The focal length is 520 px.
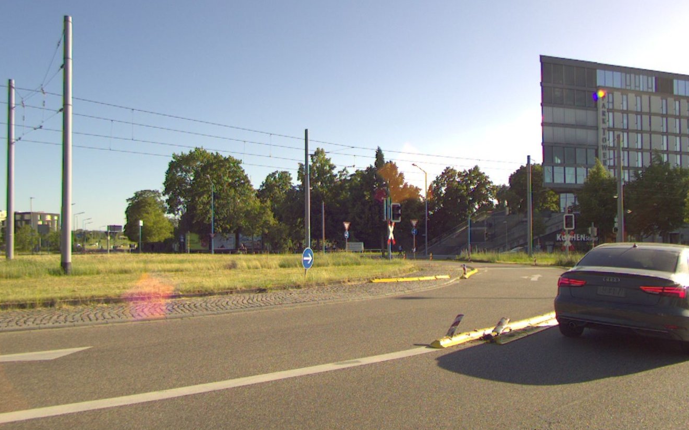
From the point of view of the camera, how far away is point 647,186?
226 ft

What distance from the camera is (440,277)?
1694 centimetres

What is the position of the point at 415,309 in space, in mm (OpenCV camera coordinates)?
(1370, 1771, 10174)

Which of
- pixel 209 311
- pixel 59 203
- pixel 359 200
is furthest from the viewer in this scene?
pixel 359 200

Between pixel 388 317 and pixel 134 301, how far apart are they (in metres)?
4.93

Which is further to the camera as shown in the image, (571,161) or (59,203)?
(571,161)

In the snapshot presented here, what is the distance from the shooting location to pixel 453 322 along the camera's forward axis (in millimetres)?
7596

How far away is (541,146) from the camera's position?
8092 cm

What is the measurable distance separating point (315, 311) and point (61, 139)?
12544mm

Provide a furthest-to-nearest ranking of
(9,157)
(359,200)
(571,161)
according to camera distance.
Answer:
(571,161), (359,200), (9,157)

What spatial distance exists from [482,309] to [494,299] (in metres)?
1.86

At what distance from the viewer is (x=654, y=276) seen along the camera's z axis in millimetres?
6518

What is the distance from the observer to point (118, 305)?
925 cm

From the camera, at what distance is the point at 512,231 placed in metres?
80.0

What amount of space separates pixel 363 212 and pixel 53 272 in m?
45.7

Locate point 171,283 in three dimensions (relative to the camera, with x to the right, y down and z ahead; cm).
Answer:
(-399, 152, 1160)

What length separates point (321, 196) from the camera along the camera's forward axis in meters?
67.4

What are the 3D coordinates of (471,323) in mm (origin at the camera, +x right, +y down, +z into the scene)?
(2069, 1724, 8647)

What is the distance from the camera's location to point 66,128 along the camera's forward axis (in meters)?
17.2

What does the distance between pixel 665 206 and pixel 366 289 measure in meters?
67.7

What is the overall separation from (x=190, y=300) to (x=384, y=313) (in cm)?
381

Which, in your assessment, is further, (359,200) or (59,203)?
(359,200)

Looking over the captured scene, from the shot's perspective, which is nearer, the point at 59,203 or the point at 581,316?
the point at 581,316
